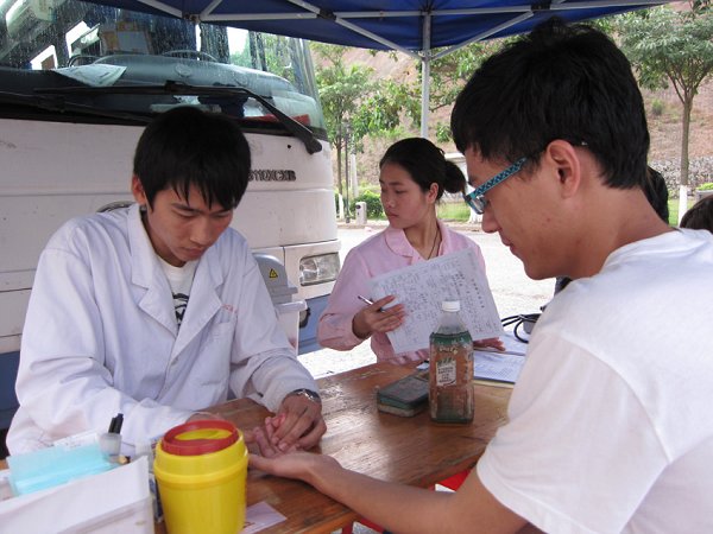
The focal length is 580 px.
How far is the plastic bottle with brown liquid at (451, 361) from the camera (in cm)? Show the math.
Edge pixels: (451, 299), (451, 423)
Real size ~ 30.7 cm
Apparent size = 423 - 299 = 124 px
Depth = focal length * real size / apparent size = 580 * 30.7 / 124 = 143.6 cm
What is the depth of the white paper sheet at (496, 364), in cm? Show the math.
Edge pixels: (474, 356), (524, 361)
Real size ~ 16.7 cm
Apparent size = sqrt((524 - 474)**2 + (361 - 356)**2) = 50 px
Depth = focal length * real size / apparent size = 580 * 16.7 / 50 = 193.7 cm
